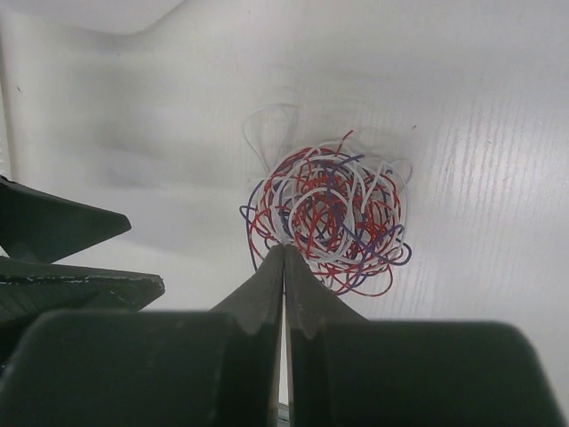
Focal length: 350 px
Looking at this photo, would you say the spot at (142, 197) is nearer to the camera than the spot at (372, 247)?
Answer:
no
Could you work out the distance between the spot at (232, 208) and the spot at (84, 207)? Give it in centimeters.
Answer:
11.1 cm
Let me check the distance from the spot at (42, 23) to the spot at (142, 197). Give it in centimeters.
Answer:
18.6 cm
